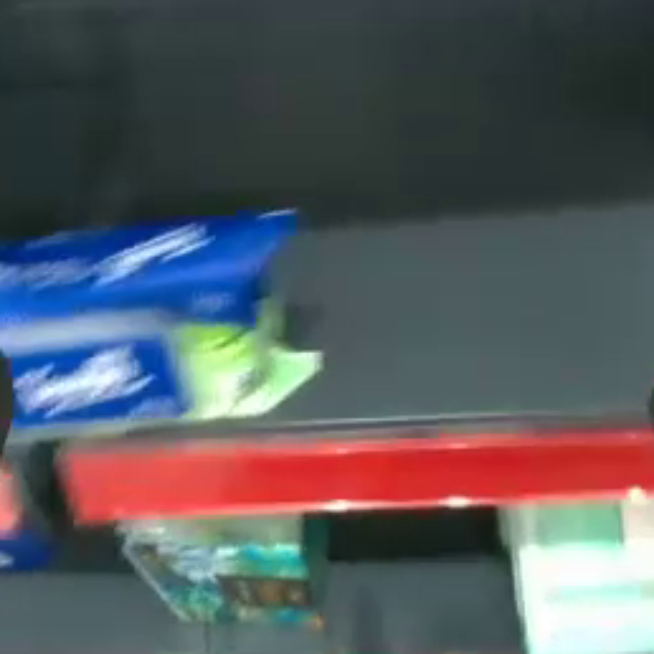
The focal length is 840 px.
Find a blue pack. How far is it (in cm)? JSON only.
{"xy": [110, 307], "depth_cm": 34.6}
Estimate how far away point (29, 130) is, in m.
0.561
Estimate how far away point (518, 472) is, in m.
0.395
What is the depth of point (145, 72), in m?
0.575
